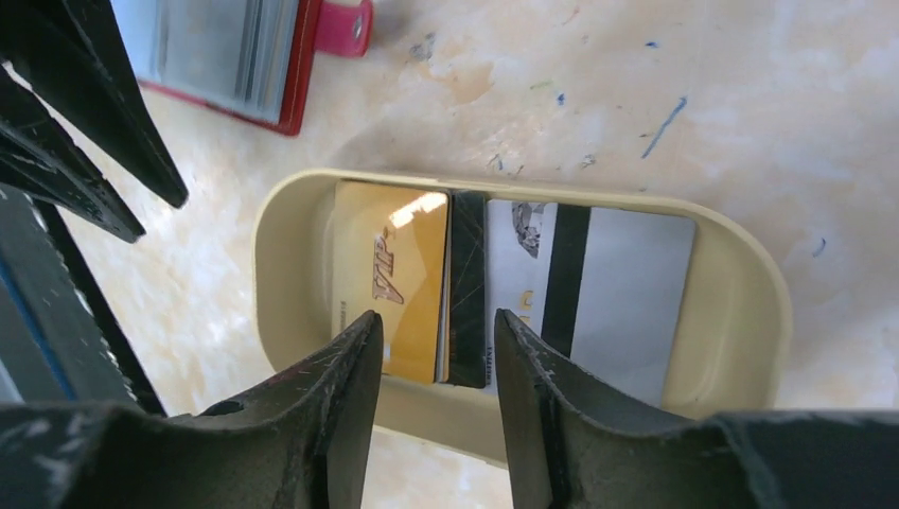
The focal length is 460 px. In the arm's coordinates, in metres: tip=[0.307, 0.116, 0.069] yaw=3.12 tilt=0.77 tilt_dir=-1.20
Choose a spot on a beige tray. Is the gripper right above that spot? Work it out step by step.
Beige tray: pixel (735, 326)
Going straight down, the gripper lands at: (477, 289)
Gap right in the image ~ 0.097 m
Gap up in the image ~ -0.006 m
Image right, in the arm's axes = (cos(yaw), sin(yaw)) = (cos(3.12), sin(3.12)) = (-1.000, 0.022)
Image up, in the arm's axes = (-sin(yaw), cos(yaw)) = (-0.022, -1.000)
Move = gap right * image right + gap up * image up = 0.097 * (-1.000, 0.022) + (-0.006) * (-0.022, -1.000) = (-0.097, 0.008) m
New position = tip + move = (0.307, 0.116) + (-0.097, 0.008) = (0.210, 0.124) m
Length of the move = sqrt((-0.097)**2 + 0.008**2) = 0.097 m
Lined up (within 0.02 m)? 0.097 >= 0.02, so no
